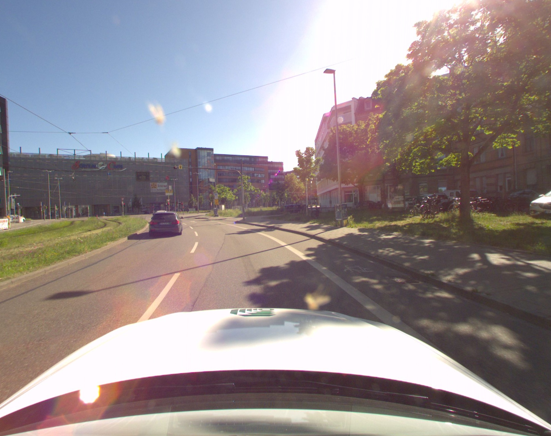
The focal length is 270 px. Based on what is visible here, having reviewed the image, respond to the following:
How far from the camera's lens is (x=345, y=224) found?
51.6ft

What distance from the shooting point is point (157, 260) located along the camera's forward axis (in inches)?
308

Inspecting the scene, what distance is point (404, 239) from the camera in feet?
32.1

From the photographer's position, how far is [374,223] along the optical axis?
50.7ft

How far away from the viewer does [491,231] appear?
936 centimetres

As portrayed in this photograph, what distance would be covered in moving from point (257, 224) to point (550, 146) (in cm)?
2767

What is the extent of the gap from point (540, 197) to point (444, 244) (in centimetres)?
811

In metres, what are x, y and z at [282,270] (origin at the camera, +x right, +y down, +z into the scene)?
(0.13, 1.21, 6.54)

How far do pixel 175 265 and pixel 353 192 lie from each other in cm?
4633

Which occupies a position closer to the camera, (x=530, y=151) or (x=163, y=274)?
(x=163, y=274)

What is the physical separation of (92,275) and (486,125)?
711 inches

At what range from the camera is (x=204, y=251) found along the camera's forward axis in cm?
921

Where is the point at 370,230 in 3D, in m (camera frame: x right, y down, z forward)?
(4.13, 0.54, 12.50)

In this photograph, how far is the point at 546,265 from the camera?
5.74 m

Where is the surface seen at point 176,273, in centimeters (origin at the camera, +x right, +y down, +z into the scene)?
(-235, 129, 618)

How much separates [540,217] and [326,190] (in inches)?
2089

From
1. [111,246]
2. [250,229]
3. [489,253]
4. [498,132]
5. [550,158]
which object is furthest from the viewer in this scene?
[550,158]

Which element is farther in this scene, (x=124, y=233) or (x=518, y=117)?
(x=124, y=233)

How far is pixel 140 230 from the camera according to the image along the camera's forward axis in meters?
17.4

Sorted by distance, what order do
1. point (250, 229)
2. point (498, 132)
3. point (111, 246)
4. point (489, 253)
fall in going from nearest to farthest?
point (489, 253), point (111, 246), point (498, 132), point (250, 229)

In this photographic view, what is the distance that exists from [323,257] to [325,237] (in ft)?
11.9

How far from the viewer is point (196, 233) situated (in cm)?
1580

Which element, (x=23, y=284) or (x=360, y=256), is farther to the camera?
(x=360, y=256)
